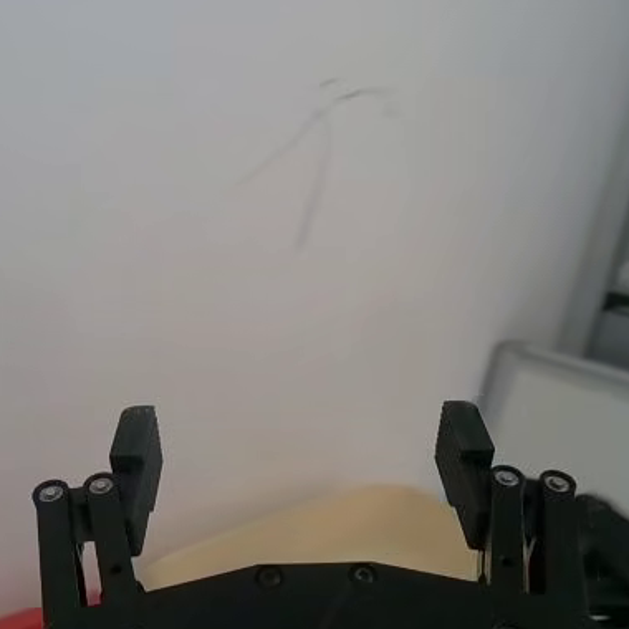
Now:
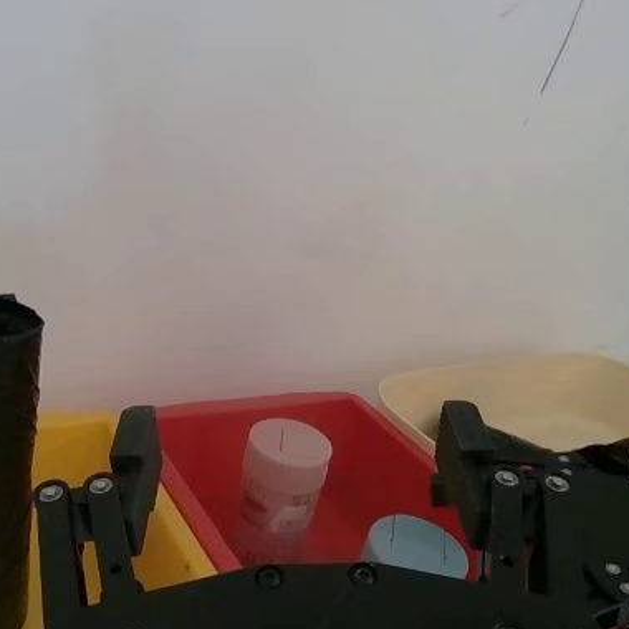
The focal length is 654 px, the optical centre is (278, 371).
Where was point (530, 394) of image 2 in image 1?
[332, 530]
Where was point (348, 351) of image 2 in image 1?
hidden
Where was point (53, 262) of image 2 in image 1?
out of view
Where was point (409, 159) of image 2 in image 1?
[174, 320]
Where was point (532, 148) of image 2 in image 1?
[302, 296]
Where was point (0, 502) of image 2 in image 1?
out of view
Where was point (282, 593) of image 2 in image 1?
on the gripper
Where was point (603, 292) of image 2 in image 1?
[392, 417]
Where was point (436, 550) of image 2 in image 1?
out of view
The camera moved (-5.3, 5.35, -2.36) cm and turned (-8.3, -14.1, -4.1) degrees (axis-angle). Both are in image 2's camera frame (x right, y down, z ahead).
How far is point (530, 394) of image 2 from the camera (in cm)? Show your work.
Match in image 1: (332, 530)
Lens distortion: small
Without the rotation = (332, 530) rotated by (8.3, 14.1, 4.1) degrees = (489, 447)
Disparity in y = 447 - 394 = 53 px
Pixels from centre = 447 - 371 = 76 px
Depth = (focal length * move down - pixels from centre * move ahead) / disparity = (654 * 5.35 - 76 * (-2.36)) / 53 = (3498.9 - (-179.36)) / 53 = 3678.26 / 53 = 69.4 cm
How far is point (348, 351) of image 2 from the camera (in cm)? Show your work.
Match in image 1: hidden, so can't triangulate
Estimated depth: about 54.6 cm
